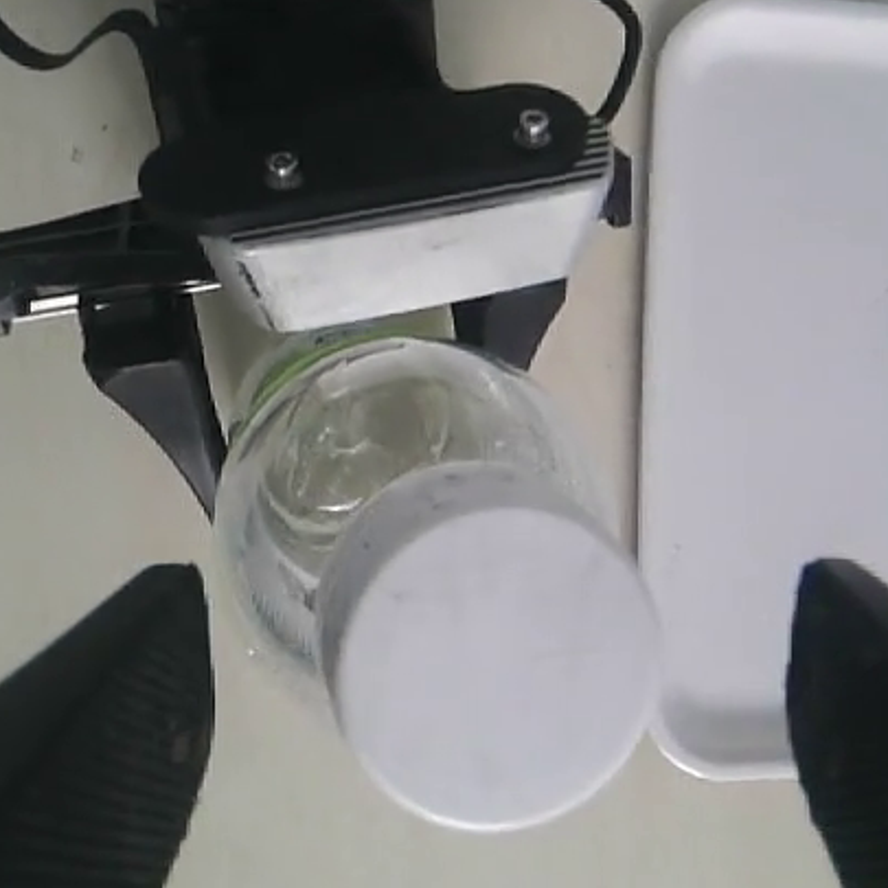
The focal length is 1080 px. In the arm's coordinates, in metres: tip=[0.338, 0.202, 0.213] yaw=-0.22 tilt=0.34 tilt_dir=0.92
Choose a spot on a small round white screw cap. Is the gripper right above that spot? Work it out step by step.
Small round white screw cap: at (492, 676)
Where the gripper would land: (506, 644)
Offset right in the picture: about -0.002 m
Offset up in the picture: about -0.005 m
Picture right, in the arm's axes = (cos(yaw), sin(yaw)) = (cos(-0.22), sin(-0.22)) = (0.976, -0.218)
Picture up, in the arm's axes = (-sin(yaw), cos(yaw)) = (0.218, 0.976)
Move = offset right * picture right + offset up * picture up = -0.002 * (0.976, -0.218) + (-0.005) * (0.218, 0.976) = (-0.003, -0.004) m
New position = tip + move = (0.338, 0.202) + (-0.003, -0.004) = (0.335, 0.198) m
Distance to move = sqrt((-0.003)^2 + (-0.004)^2) = 0.005 m
Lined up (within 0.02 m)? 0.005 < 0.02, so yes
